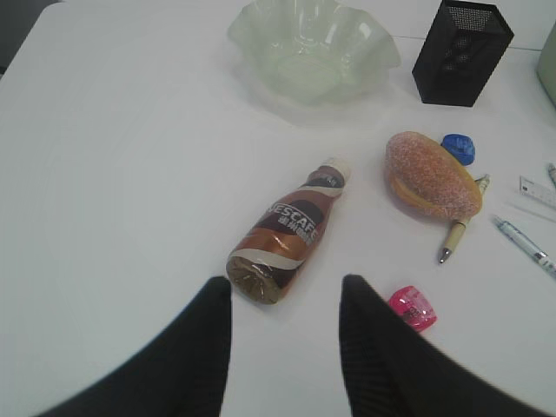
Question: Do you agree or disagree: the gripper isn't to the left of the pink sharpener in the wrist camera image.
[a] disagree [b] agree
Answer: [a]

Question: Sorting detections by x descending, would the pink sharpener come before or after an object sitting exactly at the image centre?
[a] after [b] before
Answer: [b]

